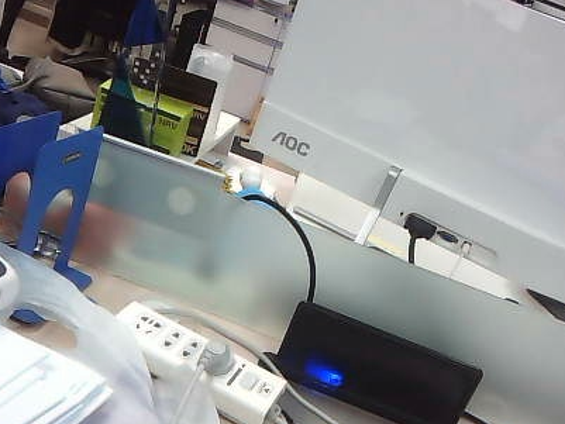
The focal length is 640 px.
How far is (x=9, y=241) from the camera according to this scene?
2.354ft

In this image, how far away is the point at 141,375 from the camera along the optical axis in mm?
619

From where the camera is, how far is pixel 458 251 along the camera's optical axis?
892mm

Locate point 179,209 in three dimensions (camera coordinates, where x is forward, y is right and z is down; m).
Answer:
(0.770, -0.125, -0.003)

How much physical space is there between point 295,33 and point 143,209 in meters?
0.333

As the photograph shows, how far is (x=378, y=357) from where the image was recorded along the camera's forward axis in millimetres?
749

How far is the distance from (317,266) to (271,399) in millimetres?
187

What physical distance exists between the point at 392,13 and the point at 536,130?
0.776ft

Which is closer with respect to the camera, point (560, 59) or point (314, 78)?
point (560, 59)

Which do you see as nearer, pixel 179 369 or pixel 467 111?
pixel 179 369

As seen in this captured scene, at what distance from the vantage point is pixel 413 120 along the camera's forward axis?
875 millimetres

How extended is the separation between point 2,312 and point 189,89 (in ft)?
1.690

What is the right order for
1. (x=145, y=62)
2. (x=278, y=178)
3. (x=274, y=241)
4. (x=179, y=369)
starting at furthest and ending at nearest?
1. (x=278, y=178)
2. (x=145, y=62)
3. (x=274, y=241)
4. (x=179, y=369)

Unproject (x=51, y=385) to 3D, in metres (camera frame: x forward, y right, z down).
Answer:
(0.505, -0.186, 0.140)

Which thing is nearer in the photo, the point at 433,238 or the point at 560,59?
the point at 560,59

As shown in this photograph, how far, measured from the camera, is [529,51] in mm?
807

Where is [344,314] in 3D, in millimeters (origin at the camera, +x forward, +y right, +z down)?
(788, 77, 127)

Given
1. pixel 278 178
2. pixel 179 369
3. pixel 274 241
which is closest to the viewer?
pixel 179 369

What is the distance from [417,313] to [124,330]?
1.139 feet

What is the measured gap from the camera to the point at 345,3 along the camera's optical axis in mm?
866

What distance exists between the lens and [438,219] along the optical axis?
0.888 metres

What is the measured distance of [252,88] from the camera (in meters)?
4.241

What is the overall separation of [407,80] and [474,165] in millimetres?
143
